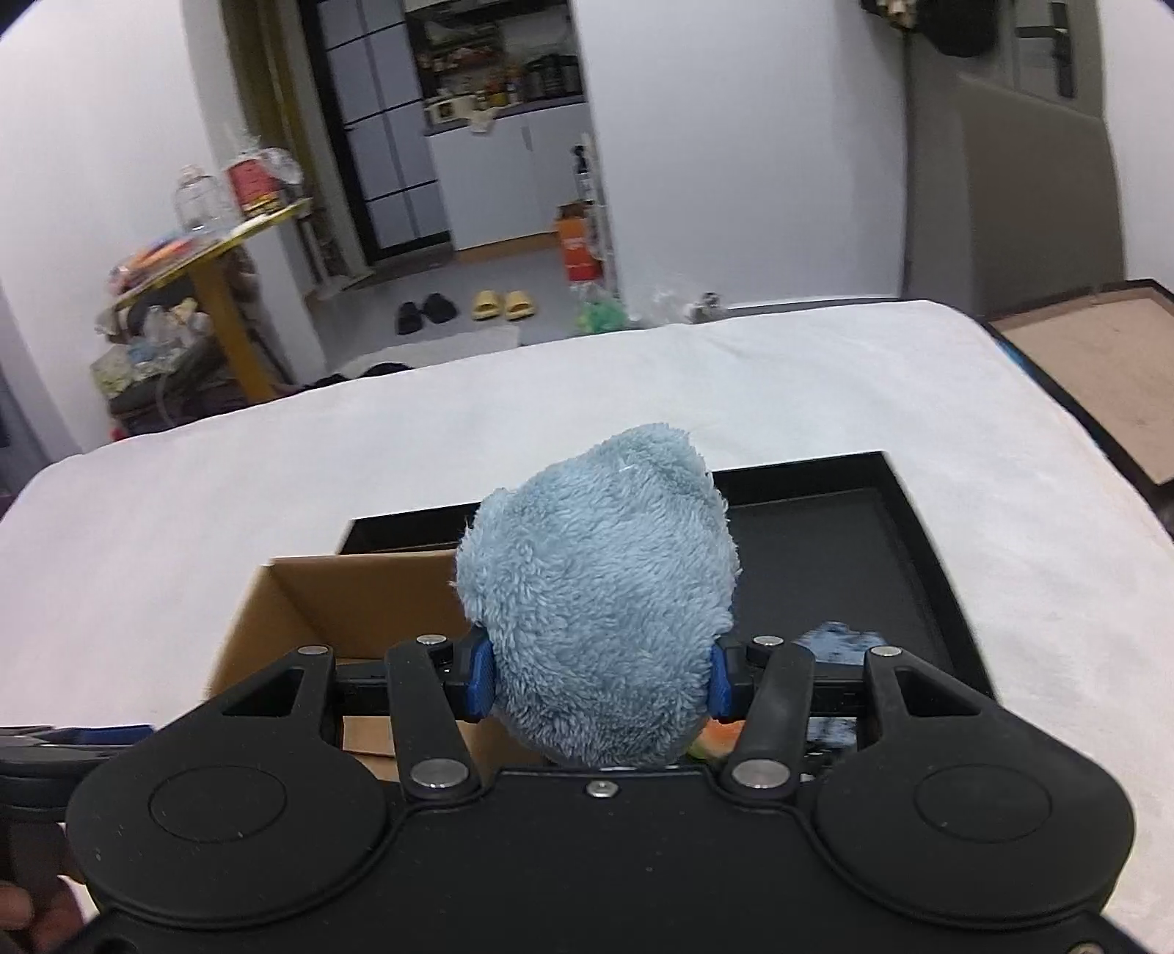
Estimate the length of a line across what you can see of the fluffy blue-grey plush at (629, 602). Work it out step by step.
True span ≈ 6.0 cm
Endpoints: (493, 647), (740, 566)
Span in pixels = sqrt((740 - 493)^2 + (647 - 566)^2) = 260 px
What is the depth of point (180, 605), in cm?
39.9
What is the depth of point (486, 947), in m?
0.04
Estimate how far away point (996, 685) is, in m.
0.23
